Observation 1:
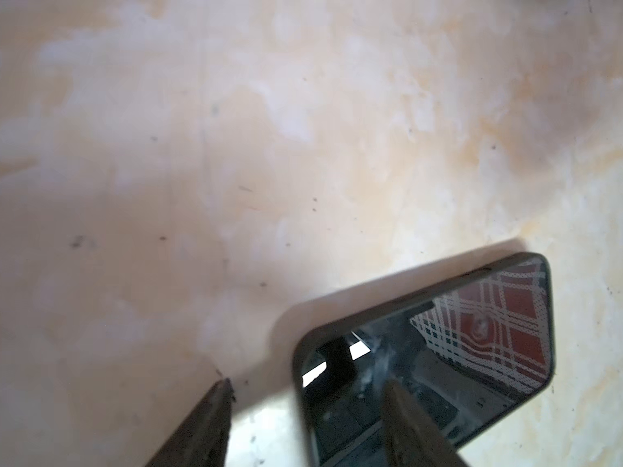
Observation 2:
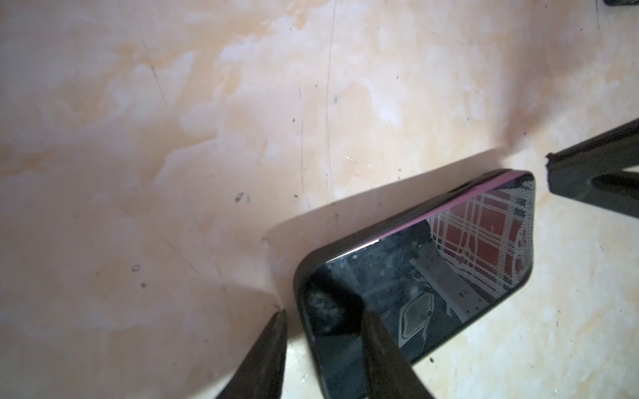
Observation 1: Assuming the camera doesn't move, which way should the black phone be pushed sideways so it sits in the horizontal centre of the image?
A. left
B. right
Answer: A.
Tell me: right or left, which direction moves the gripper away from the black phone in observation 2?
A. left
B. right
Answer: A.
